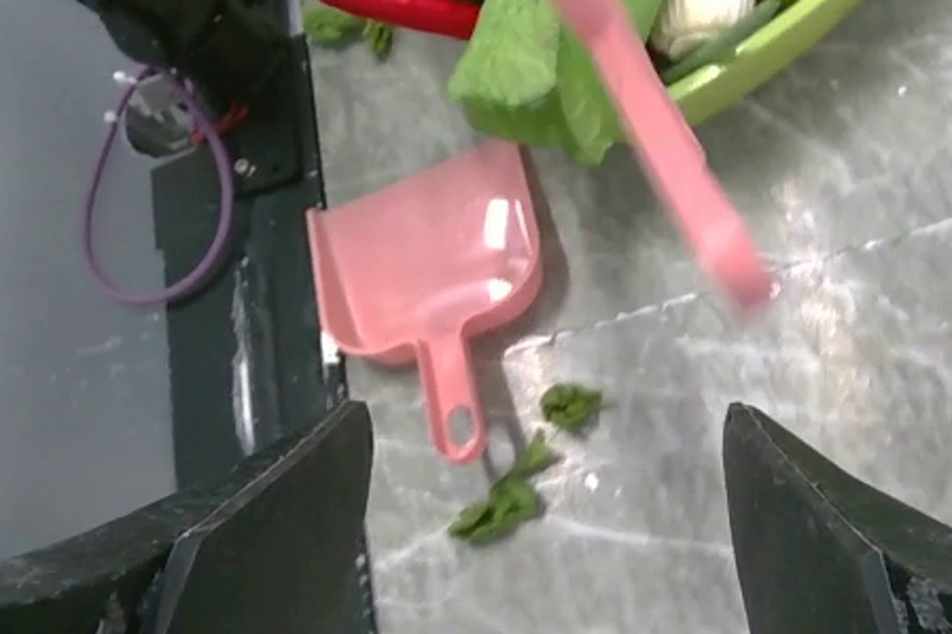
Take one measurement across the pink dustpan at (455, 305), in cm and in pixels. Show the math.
Actual size ≈ 12.7 cm
Endpoints: (332, 334), (539, 287)
Size in the image = sqrt((539 - 332)^2 + (334 - 287)^2) = 212 px
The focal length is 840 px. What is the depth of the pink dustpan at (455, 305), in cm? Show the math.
Depth = focal length * actual size / size in the image = 840 * 12.7 / 212 = 50.3 cm
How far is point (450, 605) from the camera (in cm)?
44.7
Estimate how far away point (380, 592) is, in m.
0.459
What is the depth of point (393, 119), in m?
0.550
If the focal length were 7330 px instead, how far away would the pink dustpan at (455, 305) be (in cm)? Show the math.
Depth = focal length * actual size / size in the image = 7330 * 12.7 / 212 = 439.1 cm
